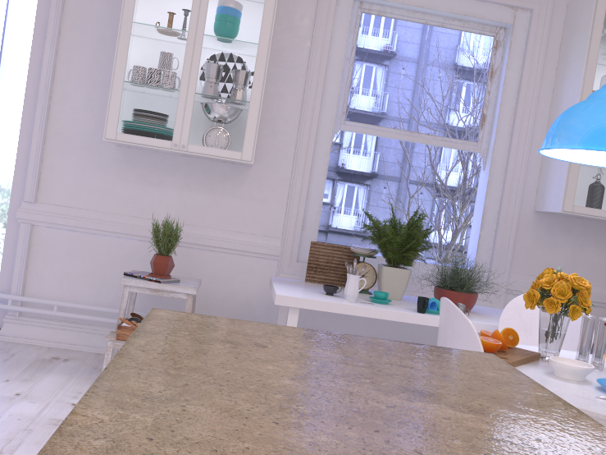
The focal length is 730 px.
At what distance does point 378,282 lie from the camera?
4.03 metres

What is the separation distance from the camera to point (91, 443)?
2.09 feet

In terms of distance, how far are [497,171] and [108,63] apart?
247 centimetres

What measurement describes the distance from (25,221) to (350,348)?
11.6ft

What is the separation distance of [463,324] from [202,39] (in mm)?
2466

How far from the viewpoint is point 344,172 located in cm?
783

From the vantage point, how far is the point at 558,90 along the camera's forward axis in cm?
448

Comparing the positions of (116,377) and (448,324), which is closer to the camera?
(116,377)

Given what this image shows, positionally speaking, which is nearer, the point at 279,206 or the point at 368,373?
the point at 368,373

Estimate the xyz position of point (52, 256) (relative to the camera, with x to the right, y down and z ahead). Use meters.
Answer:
(-1.49, 0.17, 4.36)

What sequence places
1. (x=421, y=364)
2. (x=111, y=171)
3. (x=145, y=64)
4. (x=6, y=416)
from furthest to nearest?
(x=111, y=171) → (x=145, y=64) → (x=6, y=416) → (x=421, y=364)

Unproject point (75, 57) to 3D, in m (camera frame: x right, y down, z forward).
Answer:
(-1.34, -1.00, 4.31)

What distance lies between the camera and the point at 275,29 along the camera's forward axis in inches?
173

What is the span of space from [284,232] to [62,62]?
164 centimetres

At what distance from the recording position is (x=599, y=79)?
4.17 metres

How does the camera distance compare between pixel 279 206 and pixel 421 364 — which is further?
pixel 279 206

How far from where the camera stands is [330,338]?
1.30 m

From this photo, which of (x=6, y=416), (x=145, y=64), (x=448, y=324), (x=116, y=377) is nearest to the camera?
(x=116, y=377)

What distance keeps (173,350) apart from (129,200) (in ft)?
11.4

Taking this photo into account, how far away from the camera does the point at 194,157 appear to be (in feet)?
14.4

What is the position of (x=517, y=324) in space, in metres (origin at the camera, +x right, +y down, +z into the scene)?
(1.00, 0.45, 3.37)

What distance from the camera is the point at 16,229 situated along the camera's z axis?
438cm

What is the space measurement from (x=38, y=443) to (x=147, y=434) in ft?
7.89
